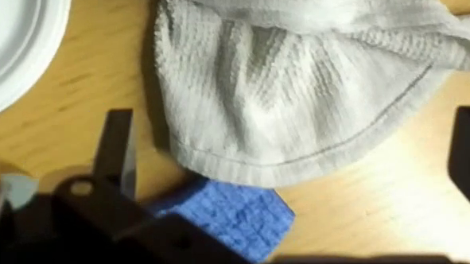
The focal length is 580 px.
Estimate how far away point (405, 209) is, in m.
0.392
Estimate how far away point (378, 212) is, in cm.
38.9
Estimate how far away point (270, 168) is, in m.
0.363
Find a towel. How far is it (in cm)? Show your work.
Location: (242, 213)
Opposite edges: (186, 188), (283, 236)
Size in the image = sqrt((283 - 186)**2 + (236 - 188)**2) = 108 px
Real size ~ 7.1 cm
Depth = focal length * real size / size in the image = 580 * 7.1 / 108 = 38.1 cm
